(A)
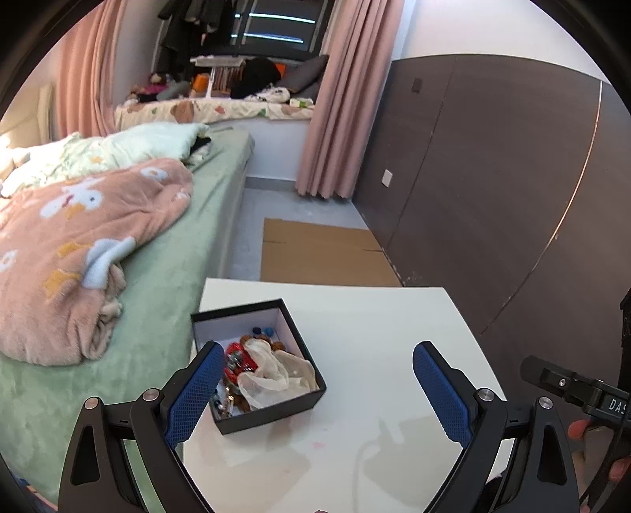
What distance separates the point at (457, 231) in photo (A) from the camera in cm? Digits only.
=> 81.5
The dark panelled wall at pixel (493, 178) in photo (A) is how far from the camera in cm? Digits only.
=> 62.2
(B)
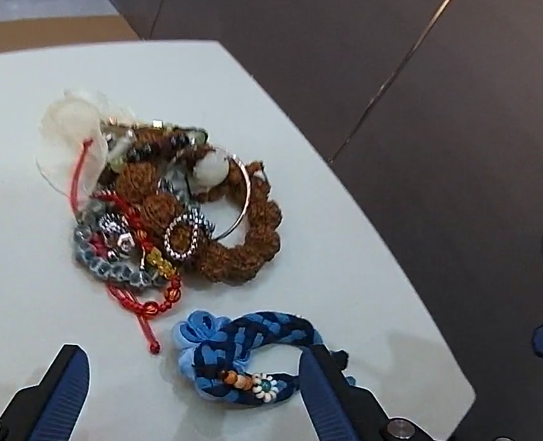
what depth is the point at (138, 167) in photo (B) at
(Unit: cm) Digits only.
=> 16.8
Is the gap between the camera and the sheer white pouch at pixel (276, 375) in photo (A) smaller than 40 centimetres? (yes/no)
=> Yes.
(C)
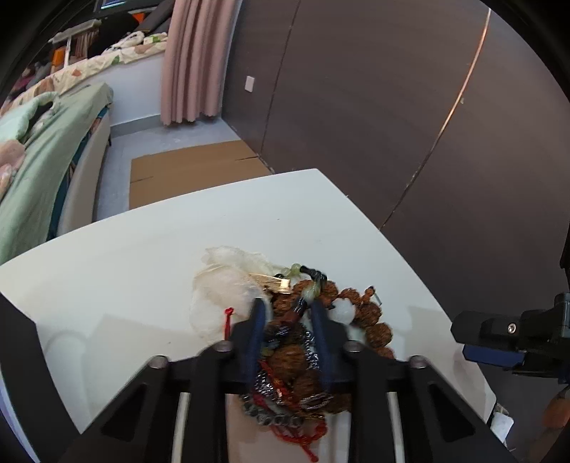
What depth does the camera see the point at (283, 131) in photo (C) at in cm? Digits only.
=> 85.6
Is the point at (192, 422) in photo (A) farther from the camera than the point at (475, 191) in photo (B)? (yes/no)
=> No.
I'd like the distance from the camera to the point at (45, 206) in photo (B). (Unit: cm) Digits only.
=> 16.6
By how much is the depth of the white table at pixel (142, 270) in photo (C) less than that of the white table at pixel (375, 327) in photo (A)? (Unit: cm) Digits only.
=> 20.6
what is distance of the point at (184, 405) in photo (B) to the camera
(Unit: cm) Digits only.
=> 14.3
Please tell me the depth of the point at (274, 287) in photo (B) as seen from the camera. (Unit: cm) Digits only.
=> 20.0
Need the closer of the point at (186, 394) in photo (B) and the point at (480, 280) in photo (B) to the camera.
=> point at (186, 394) in photo (B)
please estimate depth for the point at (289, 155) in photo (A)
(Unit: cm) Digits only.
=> 156.6
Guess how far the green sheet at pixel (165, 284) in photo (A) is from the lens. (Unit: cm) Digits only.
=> 31.5
